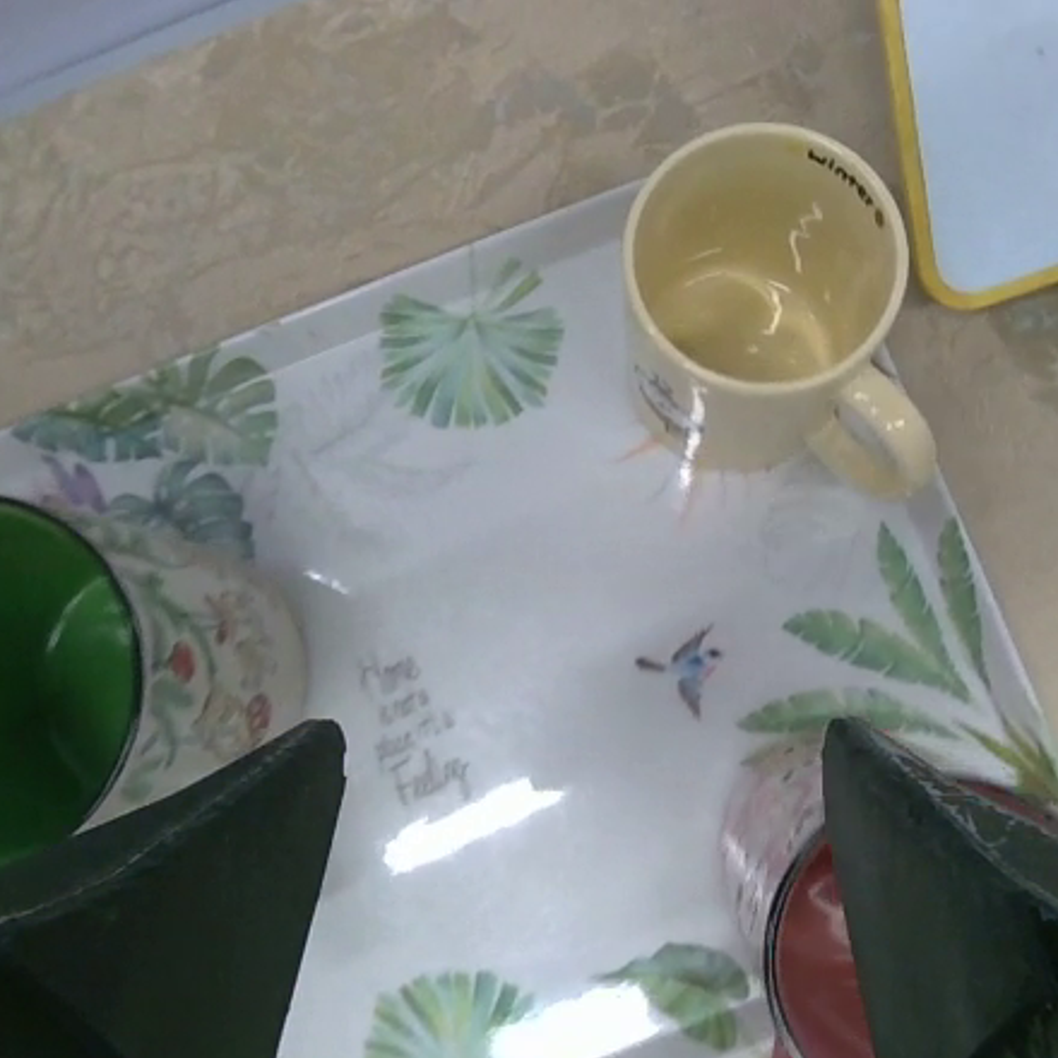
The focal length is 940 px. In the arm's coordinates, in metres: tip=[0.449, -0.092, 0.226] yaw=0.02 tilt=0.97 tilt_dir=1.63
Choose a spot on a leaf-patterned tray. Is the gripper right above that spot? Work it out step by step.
Leaf-patterned tray: pixel (559, 640)
Where the gripper would land: (630, 723)
Offset right in the picture ~ -0.027 m
Offset up in the picture ~ 0.030 m
Picture right, in the arm's axes = (cos(yaw), sin(yaw)) = (cos(0.02), sin(0.02)) = (1.000, 0.020)
Picture up, in the arm's axes = (-sin(yaw), cos(yaw)) = (-0.020, 1.000)
Move = offset right * picture right + offset up * picture up = -0.027 * (1.000, 0.020) + 0.030 * (-0.020, 1.000) = (-0.028, 0.029) m
New position = tip + move = (0.449, -0.092) + (-0.028, 0.029) = (0.421, -0.063) m
Distance to move = sqrt((-0.028)**2 + 0.029**2) = 0.040 m
Lined up (within 0.02 m)? 0.040 >= 0.02, so no
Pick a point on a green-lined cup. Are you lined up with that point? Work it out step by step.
Green-lined cup: pixel (56, 672)
Where the gripper would land: (630, 723)
Offset right in the picture ~ -0.207 m
Offset up in the picture ~ 0.016 m
Picture right, in the arm's axes = (cos(yaw), sin(yaw)) = (cos(0.02), sin(0.02)) = (1.000, 0.020)
Picture up, in the arm's axes = (-sin(yaw), cos(yaw)) = (-0.020, 1.000)
Move = offset right * picture right + offset up * picture up = -0.207 * (1.000, 0.020) + 0.016 * (-0.020, 1.000) = (-0.207, 0.012) m
New position = tip + move = (0.449, -0.092) + (-0.207, 0.012) = (0.242, -0.080) m
Distance to move = sqrt((-0.207)**2 + 0.012**2) = 0.207 m
Lined up (within 0.02 m)? 0.207 >= 0.02, so no
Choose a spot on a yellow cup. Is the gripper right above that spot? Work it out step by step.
Yellow cup: pixel (768, 244)
Where the gripper would land: (630, 723)
Offset right in the picture ~ 0.046 m
Offset up in the picture ~ 0.157 m
Picture right, in the arm's axes = (cos(yaw), sin(yaw)) = (cos(0.02), sin(0.02)) = (1.000, 0.020)
Picture up, in the arm's axes = (-sin(yaw), cos(yaw)) = (-0.020, 1.000)
Move = offset right * picture right + offset up * picture up = 0.046 * (1.000, 0.020) + 0.157 * (-0.020, 1.000) = (0.043, 0.158) m
New position = tip + move = (0.449, -0.092) + (0.043, 0.158) = (0.492, 0.066) m
Distance to move = sqrt(0.043**2 + 0.158**2) = 0.164 m
Lined up (within 0.02 m)? 0.164 >= 0.02, so no
